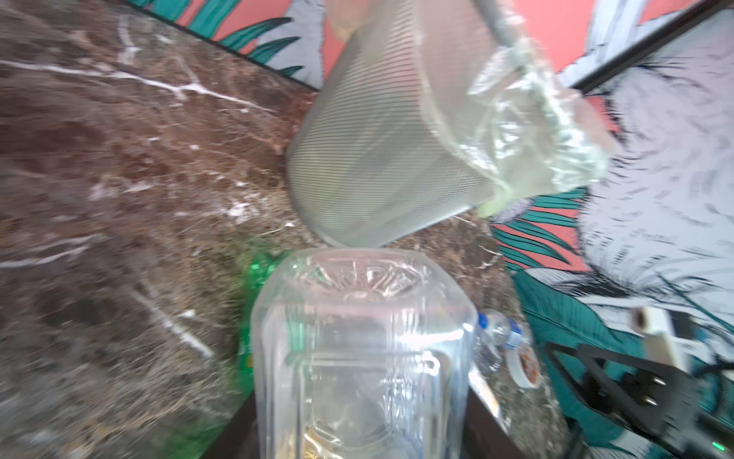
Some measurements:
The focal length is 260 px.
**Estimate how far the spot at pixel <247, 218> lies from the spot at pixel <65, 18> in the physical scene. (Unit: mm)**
Approximately 259 mm

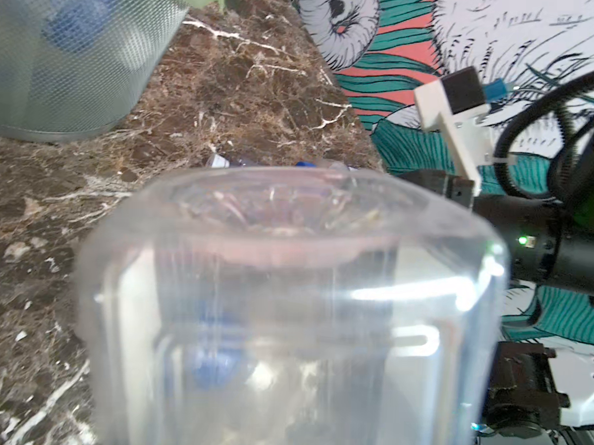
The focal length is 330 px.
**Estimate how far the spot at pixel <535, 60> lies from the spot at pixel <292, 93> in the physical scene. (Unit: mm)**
Approximately 406 mm

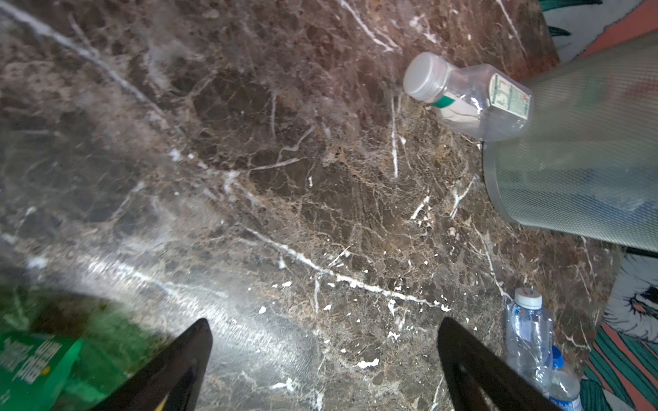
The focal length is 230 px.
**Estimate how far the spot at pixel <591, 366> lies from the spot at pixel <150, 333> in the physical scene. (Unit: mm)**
Approximately 964 mm

